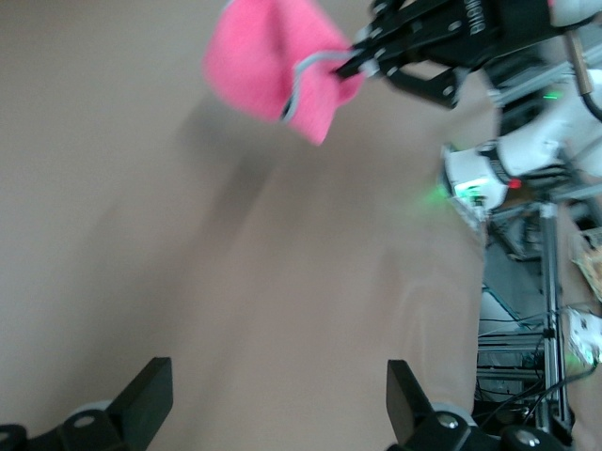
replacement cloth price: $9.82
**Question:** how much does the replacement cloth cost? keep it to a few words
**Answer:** $9.82

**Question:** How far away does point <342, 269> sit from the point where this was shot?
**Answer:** 0.669 m

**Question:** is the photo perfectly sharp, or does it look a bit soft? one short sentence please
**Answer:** it looks a bit soft and hazy rather than perfectly sharp.

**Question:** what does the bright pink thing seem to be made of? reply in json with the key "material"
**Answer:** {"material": "fabric"}

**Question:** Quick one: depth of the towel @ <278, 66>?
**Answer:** 0.374 m

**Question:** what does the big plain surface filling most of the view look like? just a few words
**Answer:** a smooth beige-brown surface

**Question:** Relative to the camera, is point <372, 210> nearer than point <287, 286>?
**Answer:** no

